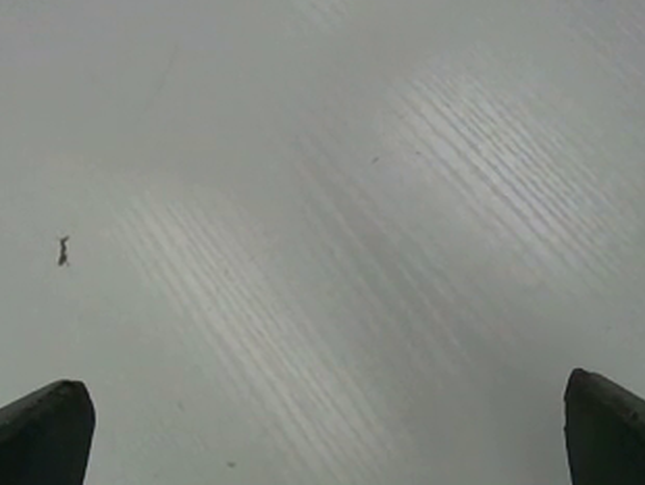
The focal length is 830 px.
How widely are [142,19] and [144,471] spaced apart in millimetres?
182

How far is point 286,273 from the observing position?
30.1 centimetres

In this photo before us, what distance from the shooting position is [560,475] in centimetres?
25.3

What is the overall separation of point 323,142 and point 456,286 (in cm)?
7.4

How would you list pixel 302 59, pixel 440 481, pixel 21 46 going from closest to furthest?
1. pixel 440 481
2. pixel 302 59
3. pixel 21 46

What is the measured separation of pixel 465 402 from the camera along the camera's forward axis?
0.883 feet

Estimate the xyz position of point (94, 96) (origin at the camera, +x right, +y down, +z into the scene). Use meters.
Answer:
(-0.094, -0.060, 0.349)

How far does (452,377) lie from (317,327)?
0.052m

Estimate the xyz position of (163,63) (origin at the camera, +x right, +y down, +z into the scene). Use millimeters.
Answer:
(-64, -72, 339)

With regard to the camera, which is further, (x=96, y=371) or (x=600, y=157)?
(x=96, y=371)

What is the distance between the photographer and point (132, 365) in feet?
1.043

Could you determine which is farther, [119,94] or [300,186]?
[119,94]

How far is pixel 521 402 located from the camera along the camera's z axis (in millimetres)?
262

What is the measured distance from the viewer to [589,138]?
0.271 m

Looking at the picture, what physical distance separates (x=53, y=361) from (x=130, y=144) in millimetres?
92

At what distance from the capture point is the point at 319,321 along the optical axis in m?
0.293

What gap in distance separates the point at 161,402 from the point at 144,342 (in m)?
0.024

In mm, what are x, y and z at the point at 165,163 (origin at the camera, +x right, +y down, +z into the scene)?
(-62, -31, 330)

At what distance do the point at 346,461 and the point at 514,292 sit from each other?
0.081 metres

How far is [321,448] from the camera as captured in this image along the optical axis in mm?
284

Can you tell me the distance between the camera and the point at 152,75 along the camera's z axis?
13.40 inches

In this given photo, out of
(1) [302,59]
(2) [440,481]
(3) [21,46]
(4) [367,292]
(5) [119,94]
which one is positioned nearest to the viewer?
(2) [440,481]

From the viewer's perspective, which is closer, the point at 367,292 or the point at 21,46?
the point at 367,292
